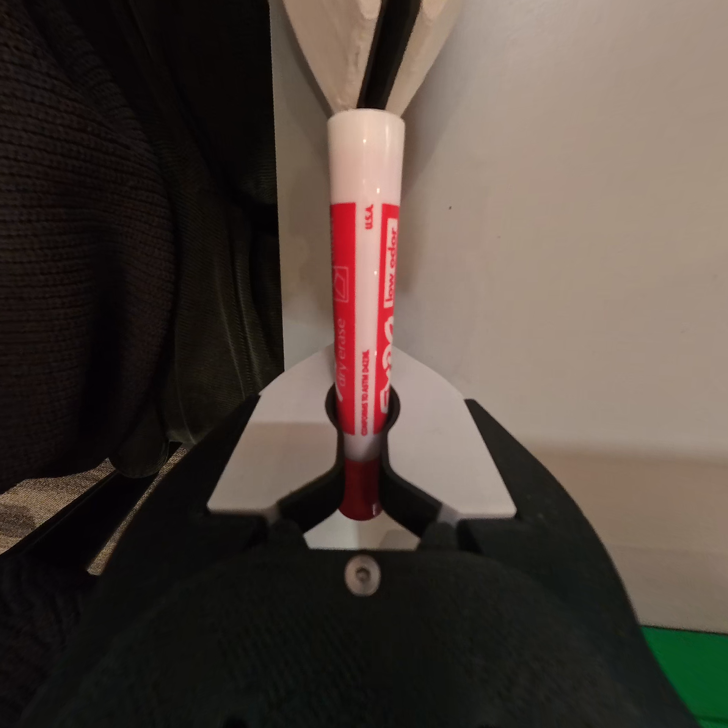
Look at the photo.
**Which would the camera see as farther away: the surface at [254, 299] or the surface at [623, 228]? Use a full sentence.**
Of the two, the surface at [254, 299] and the surface at [623, 228], the farther is the surface at [254, 299].

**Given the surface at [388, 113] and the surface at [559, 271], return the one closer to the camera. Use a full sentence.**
Measured from the camera, the closer of the surface at [388, 113] and the surface at [559, 271] is the surface at [388, 113].

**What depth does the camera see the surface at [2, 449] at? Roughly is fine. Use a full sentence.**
Relative to the camera, the surface at [2, 449] sits at a depth of 16 centimeters.

